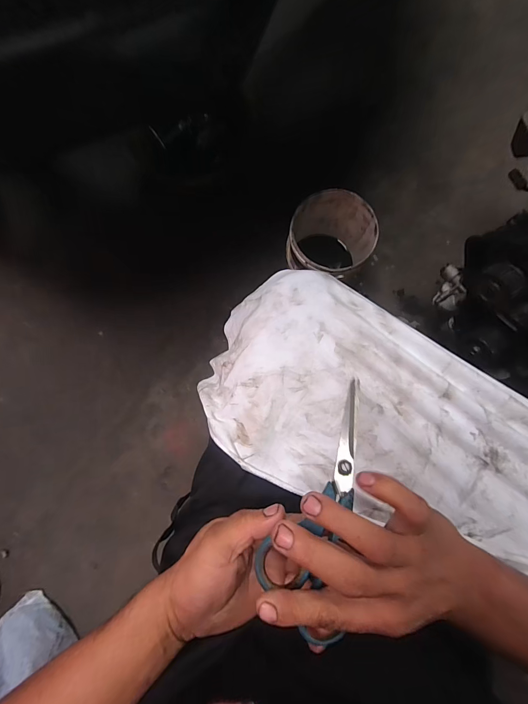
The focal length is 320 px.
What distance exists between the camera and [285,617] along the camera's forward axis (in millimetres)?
195

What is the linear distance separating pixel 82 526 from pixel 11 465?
0.231m

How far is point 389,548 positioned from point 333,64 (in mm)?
1078

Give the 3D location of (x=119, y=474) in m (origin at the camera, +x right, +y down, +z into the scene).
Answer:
(-0.346, 0.294, 0.753)

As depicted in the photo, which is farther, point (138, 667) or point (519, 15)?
point (519, 15)

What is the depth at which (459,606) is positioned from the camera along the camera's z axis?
224 millimetres

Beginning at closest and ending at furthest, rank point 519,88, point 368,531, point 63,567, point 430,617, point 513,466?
point 368,531 < point 430,617 < point 513,466 < point 63,567 < point 519,88

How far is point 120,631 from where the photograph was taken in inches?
9.62

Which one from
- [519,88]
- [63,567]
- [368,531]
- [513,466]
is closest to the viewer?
[368,531]

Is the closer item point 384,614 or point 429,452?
point 384,614

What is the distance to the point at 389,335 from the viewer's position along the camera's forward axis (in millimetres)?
412

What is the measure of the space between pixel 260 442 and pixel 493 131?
41.60 inches

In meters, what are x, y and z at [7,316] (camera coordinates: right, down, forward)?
(-0.663, -0.091, 0.813)

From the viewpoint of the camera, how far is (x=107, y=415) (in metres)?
0.781

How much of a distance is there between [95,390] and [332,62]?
103.8cm

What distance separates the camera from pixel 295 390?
0.396 meters

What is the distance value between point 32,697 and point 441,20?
1586 mm

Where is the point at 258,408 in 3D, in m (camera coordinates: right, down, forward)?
(-0.007, 0.070, 0.393)

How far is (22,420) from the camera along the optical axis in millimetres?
785

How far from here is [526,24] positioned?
36.09 inches

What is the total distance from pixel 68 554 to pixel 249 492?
0.641 m

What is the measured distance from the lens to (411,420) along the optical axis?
1.283 feet

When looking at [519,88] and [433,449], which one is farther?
[519,88]
